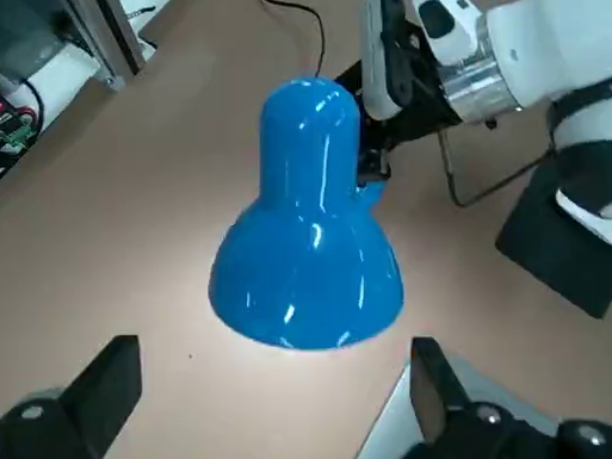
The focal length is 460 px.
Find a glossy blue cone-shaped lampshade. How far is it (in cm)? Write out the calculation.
Location: (304, 275)
Edges: (268, 97), (316, 348)
Apparent span = √((316 - 268)² + (348 - 97)²) = 256 px
True span ≈ 13.2 cm
Depth = focal length × true span / apparent span = 460 × 13.2 / 256 = 23.7 cm
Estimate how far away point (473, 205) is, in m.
0.585
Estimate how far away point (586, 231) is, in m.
0.591
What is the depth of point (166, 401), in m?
0.496
